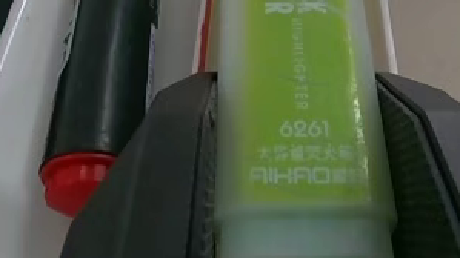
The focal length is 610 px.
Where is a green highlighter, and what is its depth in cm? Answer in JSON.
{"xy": [306, 215], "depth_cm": 7.7}
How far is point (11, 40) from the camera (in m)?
0.133
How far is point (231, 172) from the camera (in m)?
0.080
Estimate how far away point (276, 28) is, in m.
0.094
